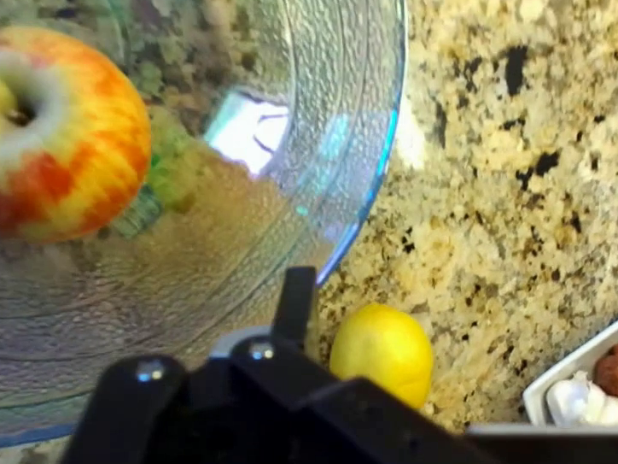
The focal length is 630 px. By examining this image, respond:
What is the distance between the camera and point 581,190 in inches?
16.71

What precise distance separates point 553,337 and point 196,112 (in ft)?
0.944

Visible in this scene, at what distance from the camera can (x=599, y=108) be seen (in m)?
0.420

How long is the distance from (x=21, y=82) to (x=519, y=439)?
0.707 feet

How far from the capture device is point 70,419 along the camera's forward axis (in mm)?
237

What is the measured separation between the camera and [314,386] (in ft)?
0.331

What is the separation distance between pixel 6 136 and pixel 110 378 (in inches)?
6.15

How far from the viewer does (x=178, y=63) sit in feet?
1.070

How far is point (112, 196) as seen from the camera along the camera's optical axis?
25.0 cm

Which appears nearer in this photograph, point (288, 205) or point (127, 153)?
point (127, 153)

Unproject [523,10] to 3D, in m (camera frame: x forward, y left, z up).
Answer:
(0.390, -0.137, 0.142)

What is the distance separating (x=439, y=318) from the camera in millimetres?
399

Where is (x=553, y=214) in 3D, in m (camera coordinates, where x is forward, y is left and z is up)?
(0.419, -0.169, 0.012)

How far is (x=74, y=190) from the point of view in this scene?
0.783ft

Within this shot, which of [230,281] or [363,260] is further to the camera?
[363,260]

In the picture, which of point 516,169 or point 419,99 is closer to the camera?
point 419,99

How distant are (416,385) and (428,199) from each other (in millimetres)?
117

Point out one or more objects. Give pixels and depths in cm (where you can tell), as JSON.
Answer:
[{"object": "lemon", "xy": [382, 352], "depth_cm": 33.0}, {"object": "reddish-yellow apple", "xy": [32, 134], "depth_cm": 23.4}, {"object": "clear glass bowl", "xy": [207, 288]}]
